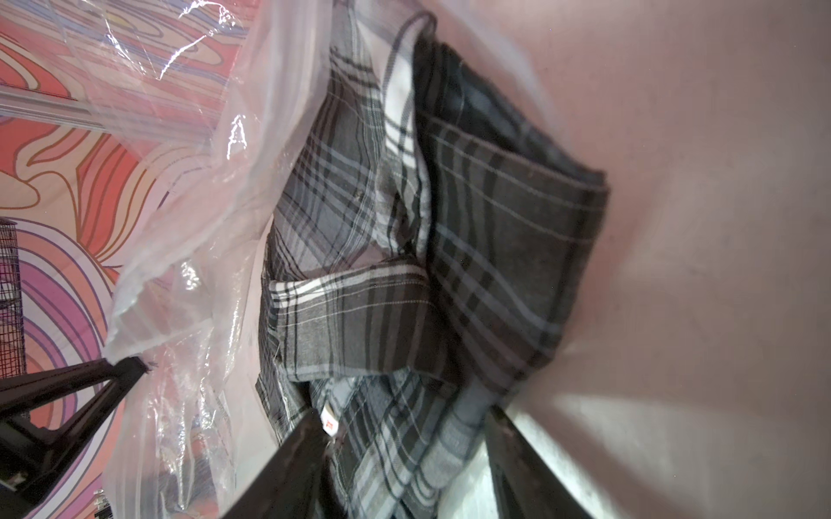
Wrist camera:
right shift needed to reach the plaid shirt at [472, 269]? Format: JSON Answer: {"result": true}
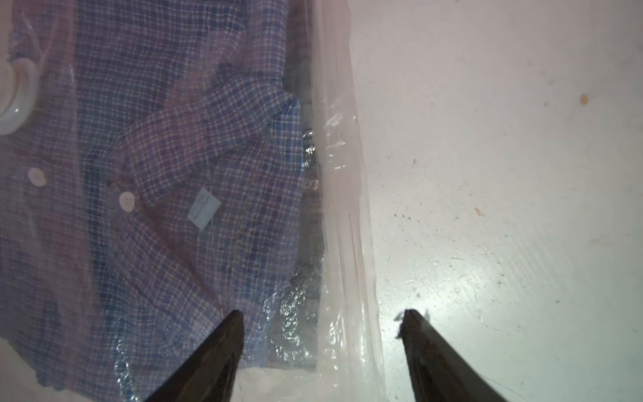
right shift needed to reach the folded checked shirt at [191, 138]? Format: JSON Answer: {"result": false}
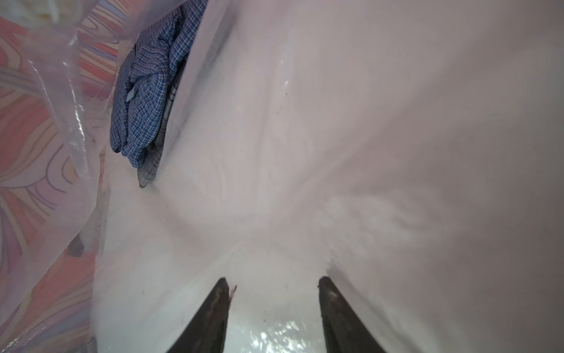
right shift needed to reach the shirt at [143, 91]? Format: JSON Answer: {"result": false}
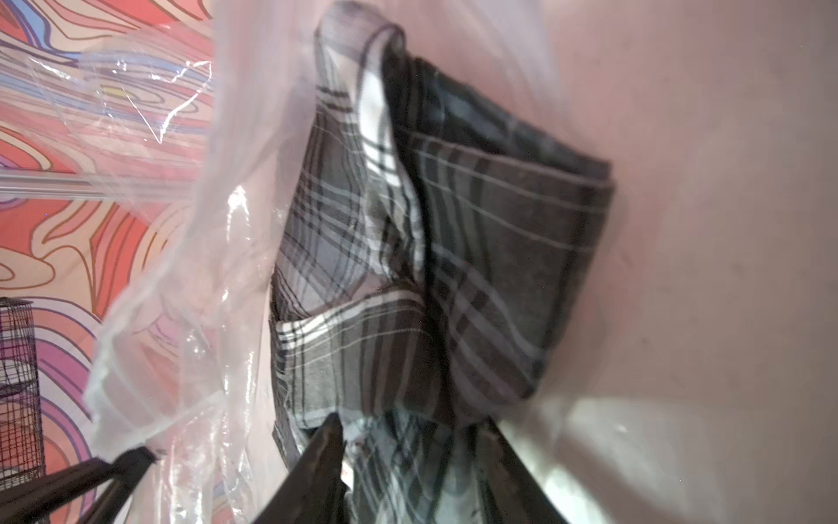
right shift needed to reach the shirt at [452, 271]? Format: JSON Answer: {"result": true}
